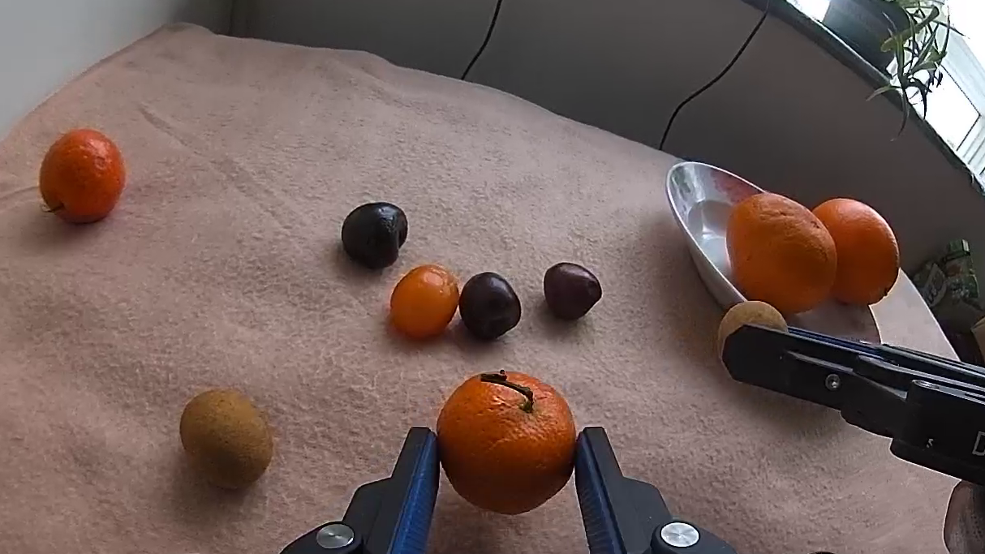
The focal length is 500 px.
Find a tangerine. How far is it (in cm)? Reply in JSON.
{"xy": [862, 233], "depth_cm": 25.0}
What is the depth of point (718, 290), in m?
0.236
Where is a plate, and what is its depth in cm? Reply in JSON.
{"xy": [703, 192], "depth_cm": 31.0}
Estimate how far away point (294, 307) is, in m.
0.165
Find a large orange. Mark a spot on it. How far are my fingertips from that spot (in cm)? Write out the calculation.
Where the fingertips would meet: at (506, 443), depth ≈ 13.1 cm
Large orange: at (505, 431), depth ≈ 11.1 cm
Ahead = object depth − fingertip depth = 11.1 − 13.1 = -2.0 cm
Right of the fingertips ≈ 0.0 cm
Down from the fingertips ≈ -0.8 cm
Straight-line distance = √(ahead² + right² + down²) = √((-2.0)² + 0.0² + (-0.8)²) = 2.2 cm
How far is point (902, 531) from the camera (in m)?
0.185
